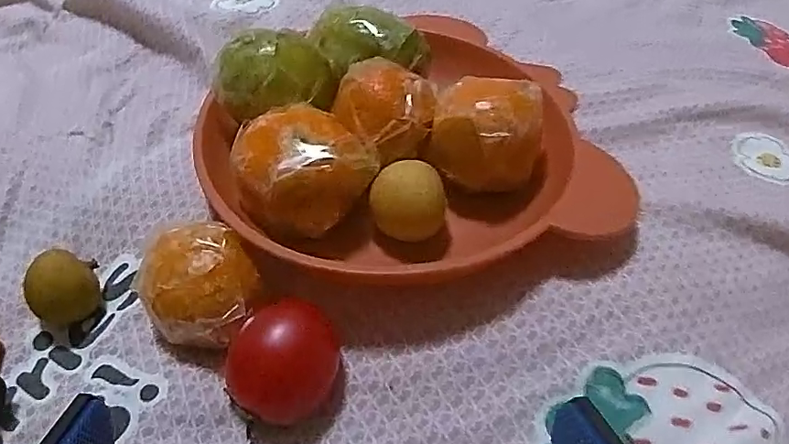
Prompt: The red tomato at column 281, row 372 or the small fruit at column 62, row 288, farther from camera?
Response: small fruit

Prompt: How much jaw opening does the red tomato at column 281, row 372 require, in centimeters? No need to be exact.
Response: 3

